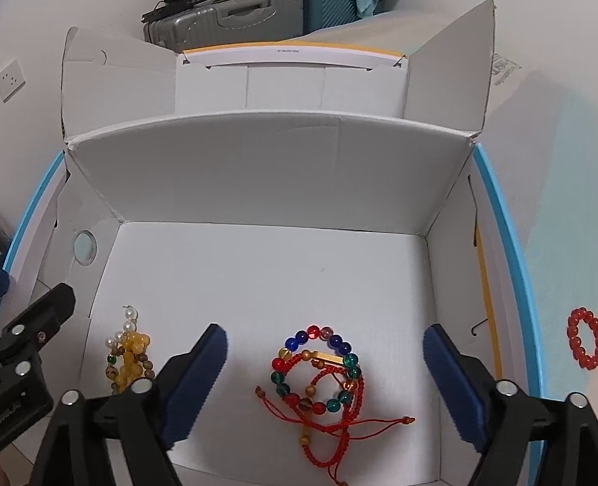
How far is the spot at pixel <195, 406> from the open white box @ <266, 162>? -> That's roughly 6.5 inches.
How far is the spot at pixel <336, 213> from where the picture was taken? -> The depth is 9.5 inches.
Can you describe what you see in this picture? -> An open white box with colourful beaded bracelets inside is seen past black gripper fingers, with a red beaded bracelet outside it on the right and a suitcase in the background.
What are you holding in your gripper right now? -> Nothing
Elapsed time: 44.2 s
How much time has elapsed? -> 44.2 seconds
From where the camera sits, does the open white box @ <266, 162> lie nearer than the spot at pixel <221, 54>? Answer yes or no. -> yes
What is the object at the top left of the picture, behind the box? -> A grey suitcase
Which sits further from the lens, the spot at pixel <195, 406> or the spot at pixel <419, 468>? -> Looks like the spot at pixel <419, 468>.
